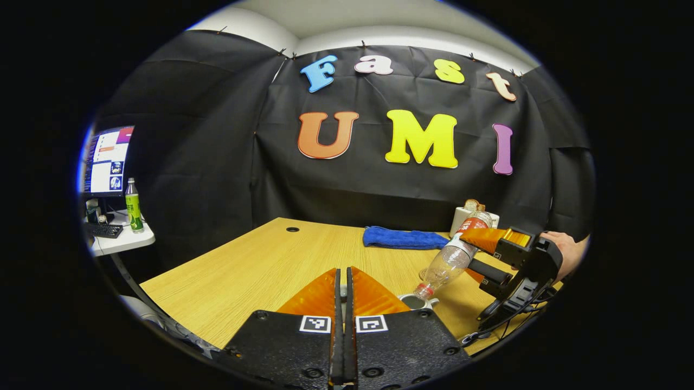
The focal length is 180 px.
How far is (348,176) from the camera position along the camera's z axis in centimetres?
74.9

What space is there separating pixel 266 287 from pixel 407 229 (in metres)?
0.621

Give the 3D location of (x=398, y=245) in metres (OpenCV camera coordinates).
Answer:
(0.173, 0.176, 0.541)

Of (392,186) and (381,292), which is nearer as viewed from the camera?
(381,292)

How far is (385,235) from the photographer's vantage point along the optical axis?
602 mm

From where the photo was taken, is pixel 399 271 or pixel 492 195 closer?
pixel 399 271

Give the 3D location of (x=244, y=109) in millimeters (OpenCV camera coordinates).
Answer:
(-539, -543, 684)

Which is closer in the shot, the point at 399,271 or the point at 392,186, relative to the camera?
the point at 399,271

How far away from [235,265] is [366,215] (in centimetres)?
55.8

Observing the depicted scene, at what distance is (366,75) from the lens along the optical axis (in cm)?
72.2

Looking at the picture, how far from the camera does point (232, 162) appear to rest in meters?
0.702

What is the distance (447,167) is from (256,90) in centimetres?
110.1

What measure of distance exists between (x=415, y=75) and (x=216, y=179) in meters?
1.188

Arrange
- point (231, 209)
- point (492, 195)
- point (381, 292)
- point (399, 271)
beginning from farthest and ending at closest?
point (231, 209)
point (492, 195)
point (399, 271)
point (381, 292)

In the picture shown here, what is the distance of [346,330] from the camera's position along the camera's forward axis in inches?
2.45

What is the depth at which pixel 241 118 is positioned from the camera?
0.686 metres

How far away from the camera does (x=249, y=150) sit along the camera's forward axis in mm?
781

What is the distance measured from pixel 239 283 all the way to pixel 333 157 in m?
0.668

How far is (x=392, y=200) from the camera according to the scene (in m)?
0.709

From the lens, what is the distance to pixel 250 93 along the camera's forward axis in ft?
2.236

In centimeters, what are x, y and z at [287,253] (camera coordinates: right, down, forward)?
(-16.2, 17.0, 43.8)

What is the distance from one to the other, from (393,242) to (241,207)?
2.445ft

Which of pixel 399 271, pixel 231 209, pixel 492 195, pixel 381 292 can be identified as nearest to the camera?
pixel 381 292
